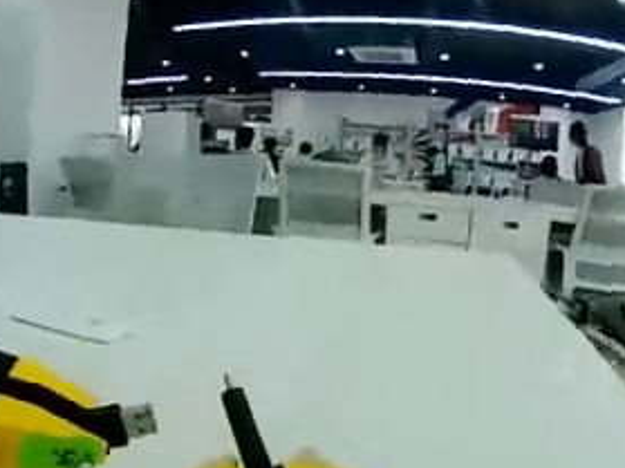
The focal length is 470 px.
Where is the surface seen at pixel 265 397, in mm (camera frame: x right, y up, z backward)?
(-32, -117, -323)

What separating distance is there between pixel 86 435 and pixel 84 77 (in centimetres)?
351.1

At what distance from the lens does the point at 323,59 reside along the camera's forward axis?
5266 mm

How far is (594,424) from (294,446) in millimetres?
220

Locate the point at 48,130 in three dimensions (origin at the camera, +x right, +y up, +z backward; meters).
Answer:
(-1.752, 0.703, -2.748)

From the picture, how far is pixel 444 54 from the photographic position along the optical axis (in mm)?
5378

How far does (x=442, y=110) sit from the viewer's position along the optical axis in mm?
5284

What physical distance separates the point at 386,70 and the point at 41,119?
154.13 inches

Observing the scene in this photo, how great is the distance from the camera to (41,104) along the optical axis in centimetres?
264.5

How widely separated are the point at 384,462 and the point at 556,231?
7.813 ft

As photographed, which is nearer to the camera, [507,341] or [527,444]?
[527,444]

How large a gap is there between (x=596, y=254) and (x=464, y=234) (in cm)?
71.3

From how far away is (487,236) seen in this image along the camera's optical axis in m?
2.157

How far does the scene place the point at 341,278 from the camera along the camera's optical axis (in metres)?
0.678

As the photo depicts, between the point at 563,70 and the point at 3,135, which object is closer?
the point at 3,135

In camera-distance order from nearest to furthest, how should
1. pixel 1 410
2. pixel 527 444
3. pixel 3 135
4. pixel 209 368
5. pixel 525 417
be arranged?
pixel 1 410, pixel 527 444, pixel 525 417, pixel 209 368, pixel 3 135

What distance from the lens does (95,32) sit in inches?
120.69

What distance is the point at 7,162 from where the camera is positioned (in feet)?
8.619

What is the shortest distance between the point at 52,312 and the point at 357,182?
1.882 m

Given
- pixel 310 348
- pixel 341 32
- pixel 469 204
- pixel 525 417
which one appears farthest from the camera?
pixel 341 32

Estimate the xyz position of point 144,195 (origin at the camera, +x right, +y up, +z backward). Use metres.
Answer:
(-0.439, 0.101, -1.182)

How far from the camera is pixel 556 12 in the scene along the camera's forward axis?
13.927 ft

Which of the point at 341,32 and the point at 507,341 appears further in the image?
the point at 341,32
